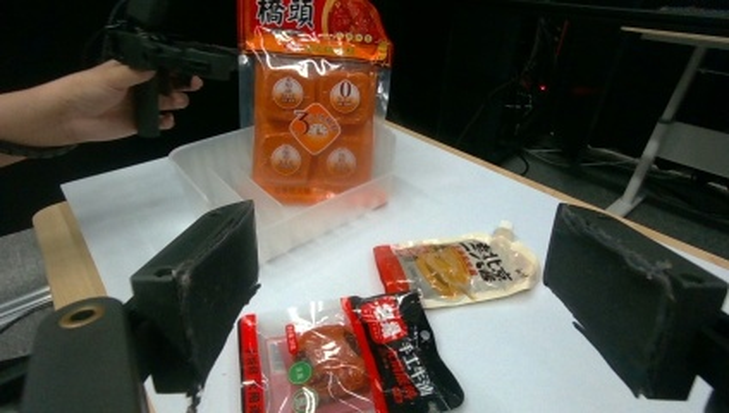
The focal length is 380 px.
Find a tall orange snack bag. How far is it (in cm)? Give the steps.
Position in the image: (315, 42)
Edge pixels: (243, 102), (385, 102)
Apparent span = 385 - 243 = 142 px
Actual span: about 17.5 cm
Depth = focal length * actual span / apparent span = 380 * 17.5 / 142 = 46.8 cm
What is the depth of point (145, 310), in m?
0.06
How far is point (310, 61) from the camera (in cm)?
44.2
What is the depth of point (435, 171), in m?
0.56
